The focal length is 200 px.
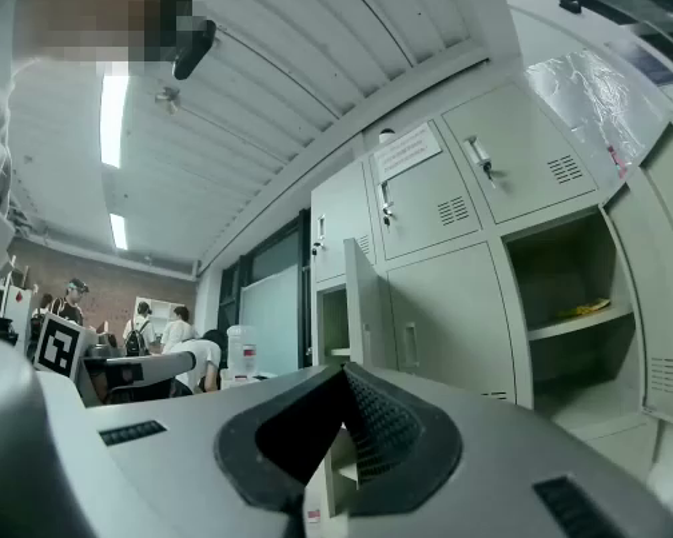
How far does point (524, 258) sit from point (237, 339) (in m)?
1.97

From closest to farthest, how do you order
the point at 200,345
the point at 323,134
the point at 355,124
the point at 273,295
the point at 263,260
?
the point at 200,345 < the point at 355,124 < the point at 323,134 < the point at 273,295 < the point at 263,260

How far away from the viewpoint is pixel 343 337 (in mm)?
759

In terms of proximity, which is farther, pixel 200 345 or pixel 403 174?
pixel 200 345

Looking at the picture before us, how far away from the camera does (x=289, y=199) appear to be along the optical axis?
208.1 centimetres

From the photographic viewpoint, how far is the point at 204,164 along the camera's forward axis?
1.80m

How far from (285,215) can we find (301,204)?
11.81 inches

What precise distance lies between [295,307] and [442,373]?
1830 mm

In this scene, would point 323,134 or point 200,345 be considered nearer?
point 200,345

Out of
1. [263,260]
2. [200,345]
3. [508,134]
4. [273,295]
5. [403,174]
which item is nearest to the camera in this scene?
[508,134]

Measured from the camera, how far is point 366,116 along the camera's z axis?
1349 millimetres

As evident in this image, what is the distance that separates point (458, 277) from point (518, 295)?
0.438 ft

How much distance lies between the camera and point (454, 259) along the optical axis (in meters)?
0.42

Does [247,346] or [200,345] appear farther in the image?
[247,346]

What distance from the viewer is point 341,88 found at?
4.079 feet

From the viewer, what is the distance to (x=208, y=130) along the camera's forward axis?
56.36 inches

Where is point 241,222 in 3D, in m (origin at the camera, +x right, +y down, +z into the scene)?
(-1.341, -0.651, 2.652)

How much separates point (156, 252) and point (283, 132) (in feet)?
13.06

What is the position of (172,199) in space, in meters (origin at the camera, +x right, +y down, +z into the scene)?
(-2.169, -0.907, 2.180)

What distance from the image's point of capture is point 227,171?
6.348 feet

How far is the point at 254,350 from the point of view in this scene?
1.71 m

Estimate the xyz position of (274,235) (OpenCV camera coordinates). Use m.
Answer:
(-0.865, -0.462, 2.728)

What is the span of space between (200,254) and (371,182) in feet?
14.01
